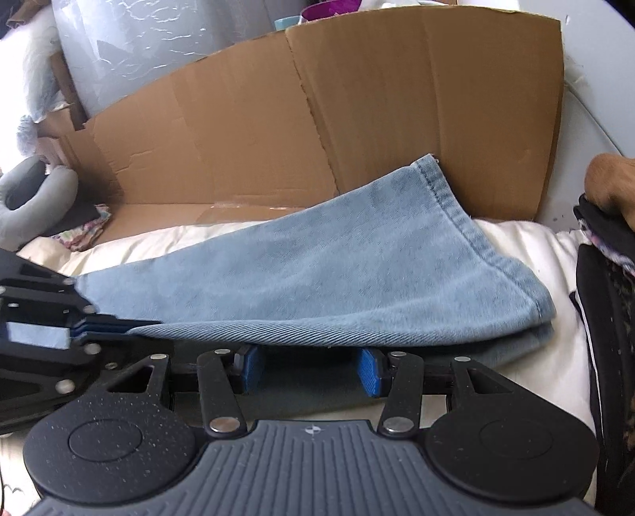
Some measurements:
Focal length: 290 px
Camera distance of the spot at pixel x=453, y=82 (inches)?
Roughly 7.1 inches.
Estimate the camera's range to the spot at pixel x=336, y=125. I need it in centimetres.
Looks like 26.1 centimetres.
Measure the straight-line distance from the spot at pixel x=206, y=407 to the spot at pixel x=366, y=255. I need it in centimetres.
About 20.1 centimetres, straight-line.
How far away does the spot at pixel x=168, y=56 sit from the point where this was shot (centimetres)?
About 31.6 centimetres.
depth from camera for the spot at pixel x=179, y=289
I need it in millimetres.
274 millimetres from the camera.
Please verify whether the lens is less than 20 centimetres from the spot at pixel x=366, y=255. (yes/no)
no
